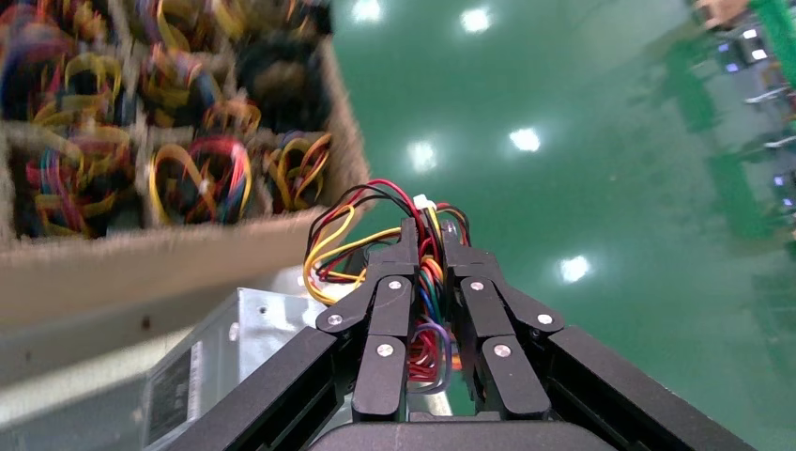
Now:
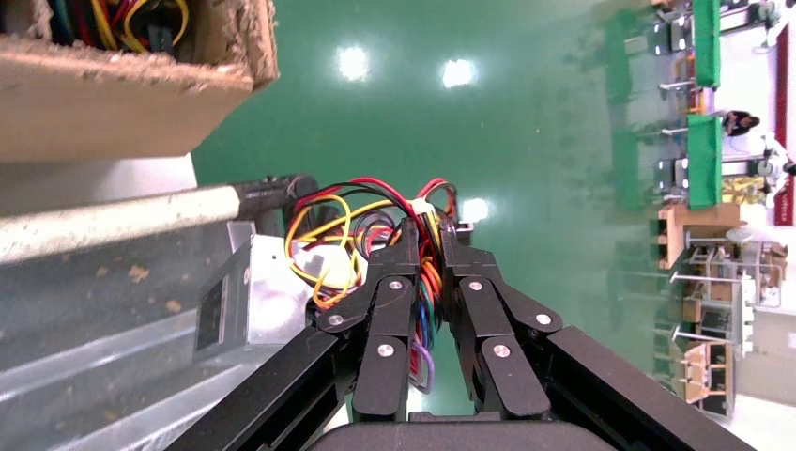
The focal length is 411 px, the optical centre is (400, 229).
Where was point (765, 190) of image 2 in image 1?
out of view
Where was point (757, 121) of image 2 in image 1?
out of view
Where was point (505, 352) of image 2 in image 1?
on the gripper
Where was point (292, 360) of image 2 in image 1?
on the gripper
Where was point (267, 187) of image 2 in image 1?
hidden
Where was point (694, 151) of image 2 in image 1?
out of view
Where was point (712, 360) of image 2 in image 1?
out of view
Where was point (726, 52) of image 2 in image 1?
out of view
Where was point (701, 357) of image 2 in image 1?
out of view
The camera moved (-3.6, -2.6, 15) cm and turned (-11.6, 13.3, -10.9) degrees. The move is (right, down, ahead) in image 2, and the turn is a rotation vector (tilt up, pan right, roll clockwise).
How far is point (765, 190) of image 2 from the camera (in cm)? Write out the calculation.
In image 1: out of view, so can't triangulate
Depth by eye ~ 508.3 cm
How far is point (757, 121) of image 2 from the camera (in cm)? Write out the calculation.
In image 1: out of view, so can't triangulate
Depth by eye ~ 511.0 cm
